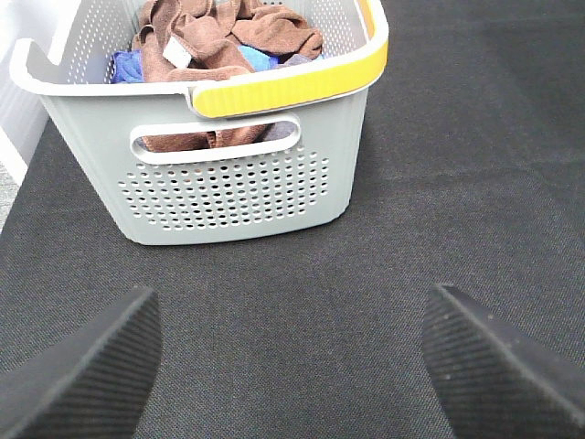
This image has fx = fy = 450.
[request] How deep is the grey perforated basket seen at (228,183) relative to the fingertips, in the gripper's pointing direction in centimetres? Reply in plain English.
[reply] 24.7 cm in the pointing direction.
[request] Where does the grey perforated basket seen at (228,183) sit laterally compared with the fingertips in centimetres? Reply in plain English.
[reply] Roughly 4.8 cm to the left.
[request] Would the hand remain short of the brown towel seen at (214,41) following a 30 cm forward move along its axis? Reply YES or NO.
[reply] YES
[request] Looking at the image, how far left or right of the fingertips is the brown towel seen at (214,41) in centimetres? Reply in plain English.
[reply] Around 7.3 cm to the left.
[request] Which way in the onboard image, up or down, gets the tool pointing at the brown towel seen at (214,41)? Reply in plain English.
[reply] Shift up.
